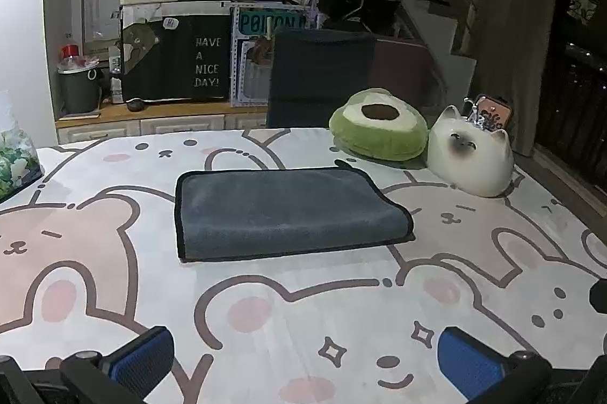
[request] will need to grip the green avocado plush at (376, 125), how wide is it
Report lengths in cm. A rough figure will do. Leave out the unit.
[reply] 16
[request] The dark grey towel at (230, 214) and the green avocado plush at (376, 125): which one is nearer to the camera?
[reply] dark grey towel
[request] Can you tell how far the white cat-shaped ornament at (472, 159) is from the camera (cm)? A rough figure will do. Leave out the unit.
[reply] 63
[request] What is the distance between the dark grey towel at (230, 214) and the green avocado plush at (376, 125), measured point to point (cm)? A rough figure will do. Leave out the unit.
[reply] 31
